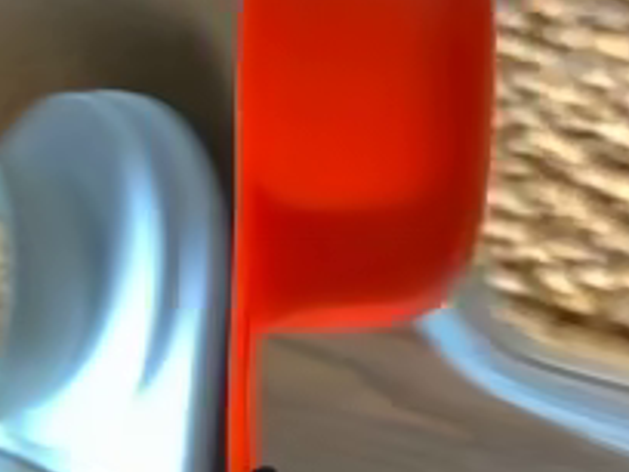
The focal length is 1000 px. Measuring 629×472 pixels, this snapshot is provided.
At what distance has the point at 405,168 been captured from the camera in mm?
101

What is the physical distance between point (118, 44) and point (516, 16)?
10.29 inches

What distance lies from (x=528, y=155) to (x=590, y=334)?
0.041 meters

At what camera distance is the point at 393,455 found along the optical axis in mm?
316

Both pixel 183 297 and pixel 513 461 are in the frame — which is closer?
pixel 513 461

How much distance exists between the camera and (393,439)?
0.317 metres

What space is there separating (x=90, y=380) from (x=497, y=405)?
15.9 centimetres

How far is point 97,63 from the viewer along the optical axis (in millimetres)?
460

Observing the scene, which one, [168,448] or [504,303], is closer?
[504,303]

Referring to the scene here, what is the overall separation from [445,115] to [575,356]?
115 mm

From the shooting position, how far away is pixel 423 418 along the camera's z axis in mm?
310

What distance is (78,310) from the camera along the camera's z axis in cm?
36.0

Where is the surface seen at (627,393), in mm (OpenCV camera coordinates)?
(58, 30, 191)

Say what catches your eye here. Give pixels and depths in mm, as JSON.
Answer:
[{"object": "red scoop", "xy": [362, 87], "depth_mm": 101}]

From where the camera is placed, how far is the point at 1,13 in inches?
20.93

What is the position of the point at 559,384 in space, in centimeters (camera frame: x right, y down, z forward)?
(4.7, 2.9, 19.7)

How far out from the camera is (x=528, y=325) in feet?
0.704

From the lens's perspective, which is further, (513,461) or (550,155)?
(513,461)
